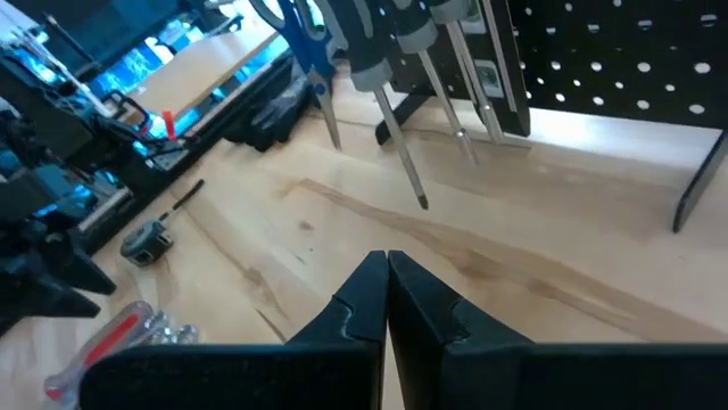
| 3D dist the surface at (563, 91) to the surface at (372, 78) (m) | 0.15 |
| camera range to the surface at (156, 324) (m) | 0.36 |
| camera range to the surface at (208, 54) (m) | 2.21 |
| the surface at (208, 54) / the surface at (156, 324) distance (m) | 2.23 |
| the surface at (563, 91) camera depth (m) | 0.25 |
